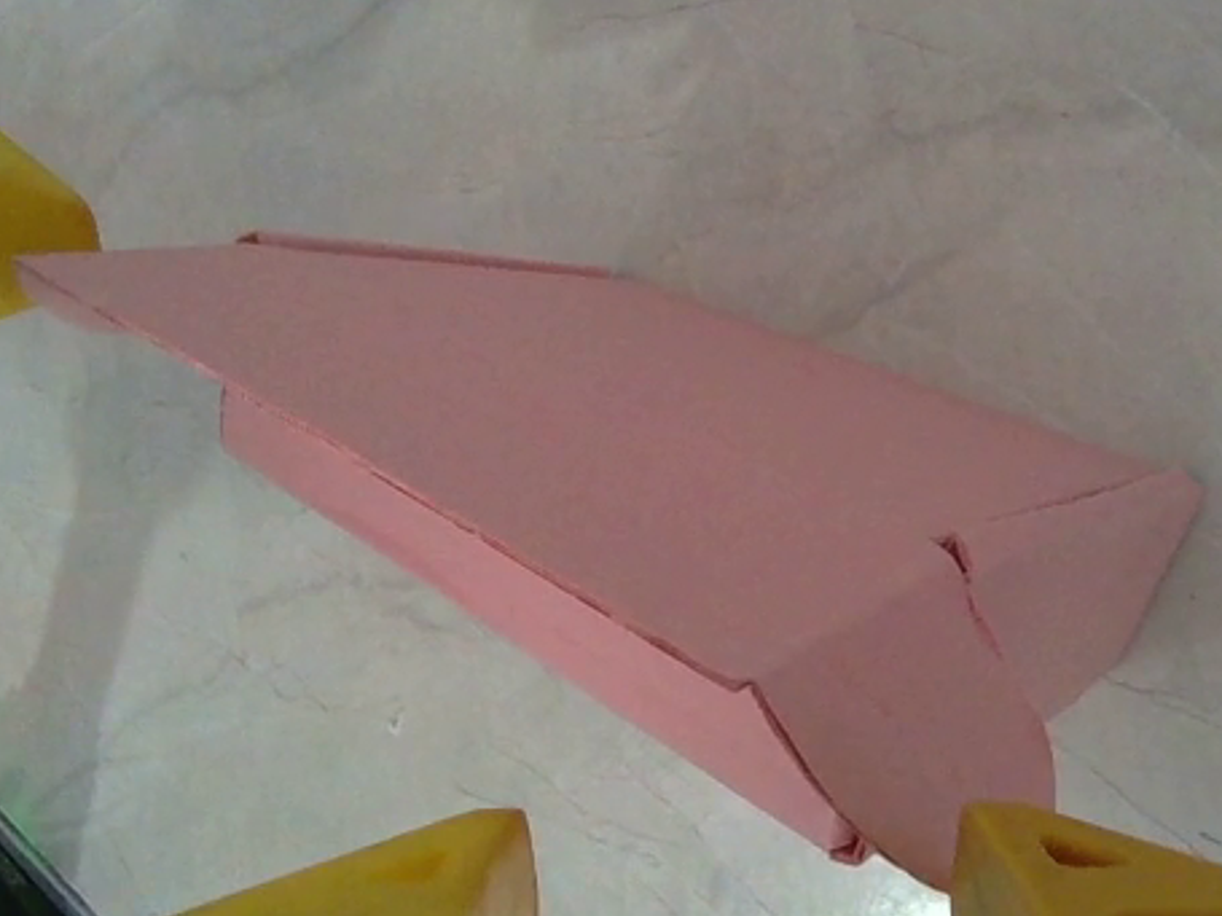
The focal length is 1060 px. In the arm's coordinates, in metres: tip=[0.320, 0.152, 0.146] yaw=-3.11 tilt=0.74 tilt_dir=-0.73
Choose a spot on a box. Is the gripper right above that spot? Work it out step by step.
Box: pixel (629, 452)
Going straight down, the gripper lands at: (1086, 676)
Gap right in the picture ≈ -0.032 m
Gap up in the picture ≈ 0.038 m
Picture right, in the arm's axes = (cos(yaw), sin(yaw)) = (cos(-3.11), sin(-3.11)) = (-1.000, -0.032)
Picture up, in the arm's axes = (-sin(yaw), cos(yaw)) = (0.032, -1.000)
Move = gap right * picture right + gap up * picture up = -0.032 * (-1.000, -0.032) + 0.038 * (0.032, -1.000) = (0.033, -0.037) m
Goal = tip + move = (0.320, 0.152) + (0.033, -0.037) = (0.353, 0.115) m
Length of the move = sqrt(0.033^2 + (-0.037)^2) = 0.050 m
Lined up (within 0.02 m)? 0.050 >= 0.02, so no
